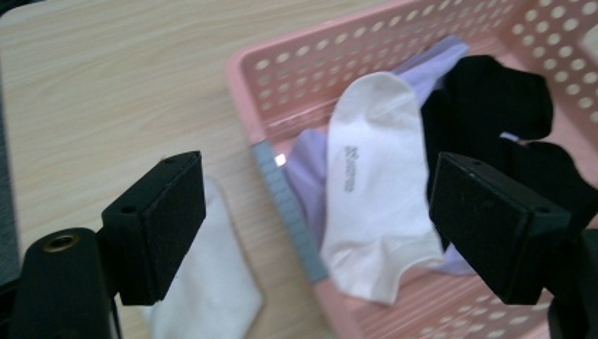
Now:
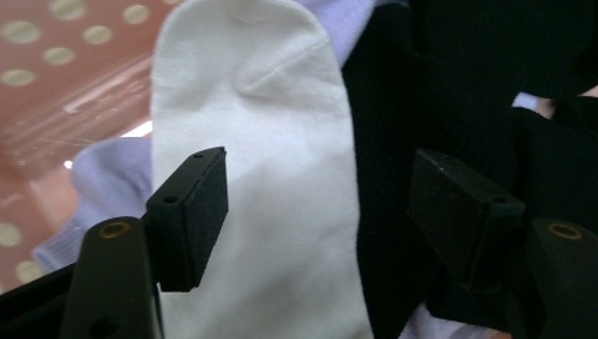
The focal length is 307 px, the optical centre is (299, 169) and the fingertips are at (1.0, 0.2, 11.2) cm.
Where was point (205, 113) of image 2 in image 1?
[351, 127]
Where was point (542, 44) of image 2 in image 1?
[516, 112]
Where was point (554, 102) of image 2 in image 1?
[529, 142]
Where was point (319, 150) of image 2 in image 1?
[405, 147]
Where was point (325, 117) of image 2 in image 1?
[409, 132]
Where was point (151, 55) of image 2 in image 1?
[336, 97]
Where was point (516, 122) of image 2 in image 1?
[504, 145]
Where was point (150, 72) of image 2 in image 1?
[335, 104]
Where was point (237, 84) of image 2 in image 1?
[369, 114]
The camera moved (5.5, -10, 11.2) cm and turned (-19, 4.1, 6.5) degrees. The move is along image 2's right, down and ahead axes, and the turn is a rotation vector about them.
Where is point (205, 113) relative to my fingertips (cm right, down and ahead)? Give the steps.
Match in image 1: (351, 127)
Lens distortion: small
Corrected for the turn = (351, 127) rotated by (19, -4.1, -6.5) degrees = (321, 10)
Shift in x = 321 - 205 = 116 px
Pixels from centre = 321 - 299 = 22 px
Depth = (focal length * move right - pixels from centre * move ahead) / shift = (307 * 5.5 - 22 * 11.2) / 116 = (1688.5 - 246.4) / 116 = 1442.1 / 116 = 12.4 cm
Right of the camera = (x - centre x) * depth / focal length = (205 - 299) * 12.4 / 307 = -3.8 cm
Down from the camera = (y - centre y) * depth / focal length = (113 - 169) * 12.4 / 307 = -2.3 cm
From the fingertips = (right, down, depth) - fingertips = (-3.8, -2.3, 12.4) - (1.0, 0.2, 11.2) = (-4.8, -2.5, 1.2) cm
Between the fingers? no
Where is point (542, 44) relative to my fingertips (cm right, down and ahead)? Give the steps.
Match in image 1: (516, 112)
Lens distortion: small
Corrected for the turn = (516, 112) rotated by (19, -4.1, -6.5) degrees = (497, -25)
Shift in y = -25 - 44 = -69 px
Pixels from centre = -25 - 169 = -194 px
Depth = (focal length * move down - pixels from centre * move ahead) / shift = (307 * (-10) - (-194) * 11.2) / (-69) = (-3070 - (-2172.8)) / (-69) = -897.2 / (-69) = 13.0 cm
Right of the camera ~ 10.4 cm
Down from the camera ~ -5.4 cm
From the fingertips = (right, down, depth) - fingertips = (10.4, -5.4, 13.0) - (1.0, 0.2, 11.2) = (9.4, -5.6, 1.8) cm
Between the fingers? no
